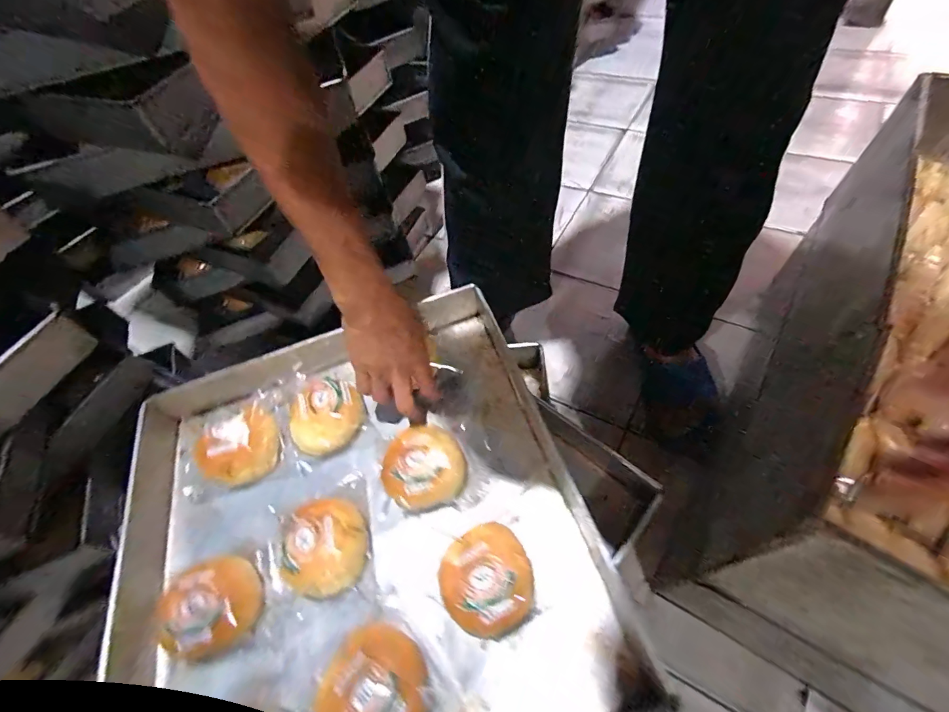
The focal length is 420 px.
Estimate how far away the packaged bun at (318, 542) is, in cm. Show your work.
Endpoints: (324, 497), (324, 599)
Real size ≈ 10.6 cm
Apparent size = 599 − 497 = 102 px
Depth = focal length × real size ÷ apparent size = 420 × 10.6 ÷ 102 = 43.6 cm
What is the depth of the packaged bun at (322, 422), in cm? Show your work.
Endpoints: (326, 377), (326, 456)
Real size ≈ 9.9 cm
Apparent size = 456 − 377 = 79 px
Depth = focal length × real size ÷ apparent size = 420 × 9.9 ÷ 79 = 52.6 cm
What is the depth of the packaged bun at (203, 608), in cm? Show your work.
Endpoints: (156, 607), (264, 607)
Real size ≈ 10.6 cm
Apparent size = 264 − 156 = 108 px
Depth = focal length × real size ÷ apparent size = 420 × 10.6 ÷ 108 = 41.2 cm
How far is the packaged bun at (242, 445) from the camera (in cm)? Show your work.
Endpoints: (198, 469), (278, 427)
Real size ≈ 11.1 cm
Apparent size = √((278 − 198)² + (469 − 427)²) = 90 px
Depth = focal length × real size ÷ apparent size = 420 × 11.1 ÷ 90 = 51.8 cm
